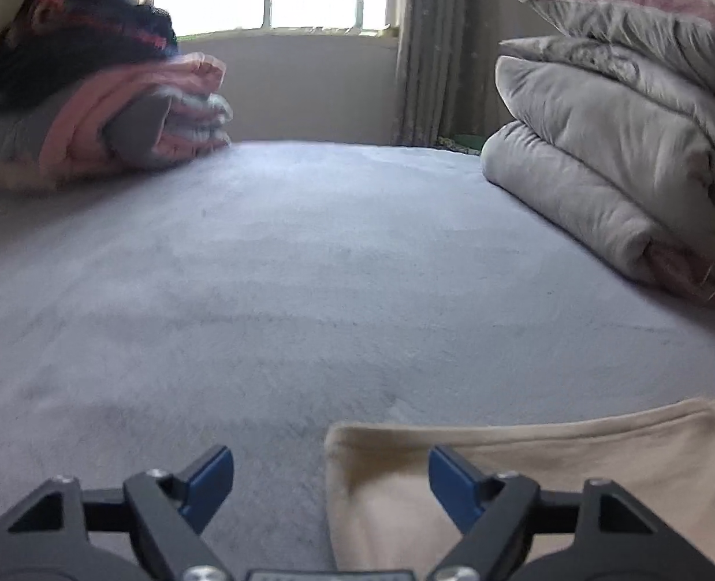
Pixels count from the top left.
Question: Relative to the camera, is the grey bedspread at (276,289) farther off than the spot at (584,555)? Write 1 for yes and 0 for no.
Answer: 1

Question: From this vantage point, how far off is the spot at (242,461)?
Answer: The camera is 8.1 inches from the spot at (242,461).

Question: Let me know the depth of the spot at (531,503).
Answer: I'd estimate 3.2 inches.

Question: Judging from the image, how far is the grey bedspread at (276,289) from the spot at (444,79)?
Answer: ~75.1 inches

